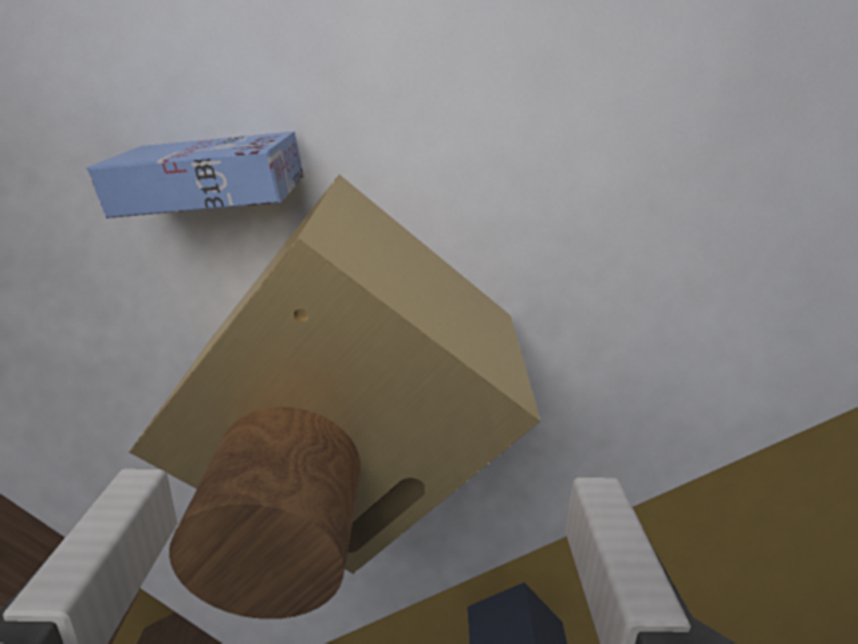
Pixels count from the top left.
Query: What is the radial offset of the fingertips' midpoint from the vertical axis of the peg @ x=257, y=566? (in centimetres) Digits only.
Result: 6.3
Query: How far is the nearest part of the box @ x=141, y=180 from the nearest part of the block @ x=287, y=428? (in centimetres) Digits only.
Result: 1.0
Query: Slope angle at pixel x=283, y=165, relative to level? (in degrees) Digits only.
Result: 90
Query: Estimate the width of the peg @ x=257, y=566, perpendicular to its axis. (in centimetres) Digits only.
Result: 5.0
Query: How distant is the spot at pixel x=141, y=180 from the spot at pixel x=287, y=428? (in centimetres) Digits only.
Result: 9.7
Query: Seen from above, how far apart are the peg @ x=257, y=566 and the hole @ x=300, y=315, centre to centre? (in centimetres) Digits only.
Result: 6.0
